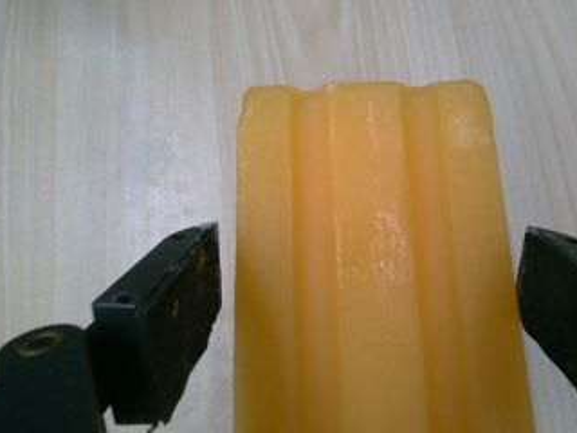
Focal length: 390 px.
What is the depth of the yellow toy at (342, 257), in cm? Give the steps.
Actual size ≈ 6.9 cm
Endpoints: (237, 257), (509, 257)
Size in the image = 509 - 237 = 272 px
Depth = focal length · actual size / size in the image = 390 · 6.9 / 272 = 9.9 cm
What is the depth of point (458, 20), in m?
0.21
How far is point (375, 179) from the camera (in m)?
0.10
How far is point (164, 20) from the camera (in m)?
0.21
